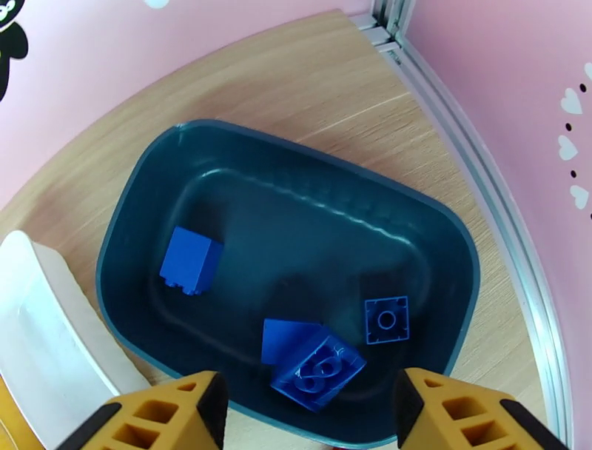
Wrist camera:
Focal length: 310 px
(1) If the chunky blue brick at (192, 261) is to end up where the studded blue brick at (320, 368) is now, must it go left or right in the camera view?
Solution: right
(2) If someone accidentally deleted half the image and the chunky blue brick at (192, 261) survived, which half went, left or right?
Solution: right
